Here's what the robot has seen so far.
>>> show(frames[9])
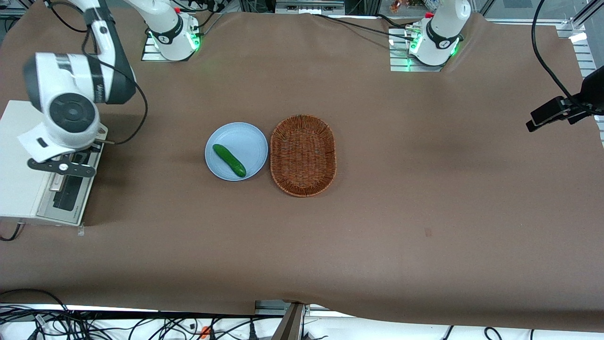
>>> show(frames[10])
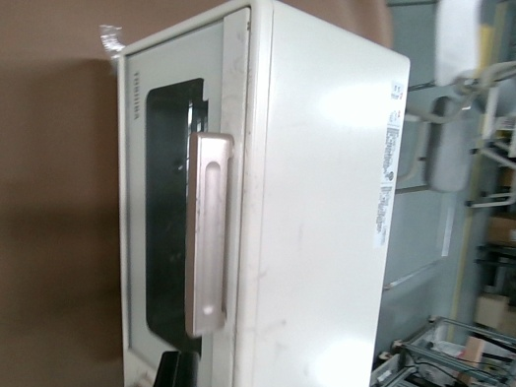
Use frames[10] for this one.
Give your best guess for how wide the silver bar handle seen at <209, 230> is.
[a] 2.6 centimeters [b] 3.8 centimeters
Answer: a
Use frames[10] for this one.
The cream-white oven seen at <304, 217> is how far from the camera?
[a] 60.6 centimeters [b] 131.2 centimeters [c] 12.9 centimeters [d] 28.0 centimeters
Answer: d
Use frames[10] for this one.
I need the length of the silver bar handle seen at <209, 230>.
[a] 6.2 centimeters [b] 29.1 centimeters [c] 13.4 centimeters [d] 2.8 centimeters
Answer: c
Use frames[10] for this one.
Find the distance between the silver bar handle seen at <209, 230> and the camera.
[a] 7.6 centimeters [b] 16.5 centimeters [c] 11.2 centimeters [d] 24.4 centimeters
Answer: d
